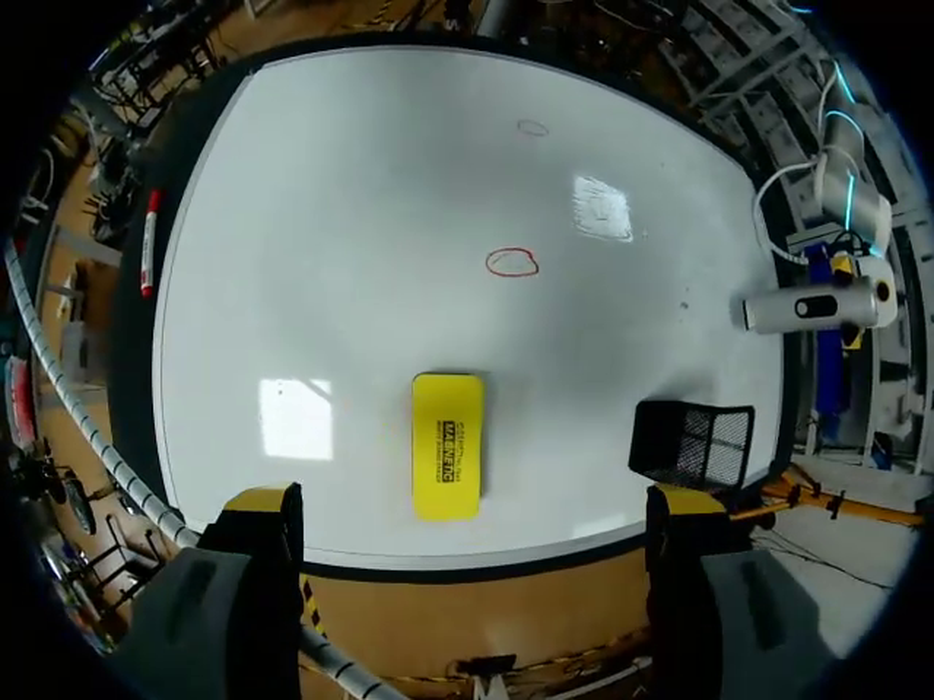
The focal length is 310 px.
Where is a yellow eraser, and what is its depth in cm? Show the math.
Pixel: (445, 400)
Opposite edges: (412, 446), (480, 446)
Size in pixels = 480 - 412 = 68 px
Actual size: about 4.8 cm
Depth = focal length * actual size / size in pixels = 310 * 4.8 / 68 = 21.9 cm
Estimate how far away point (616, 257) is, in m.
0.27
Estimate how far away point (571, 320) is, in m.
0.26
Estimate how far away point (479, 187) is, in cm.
24.3
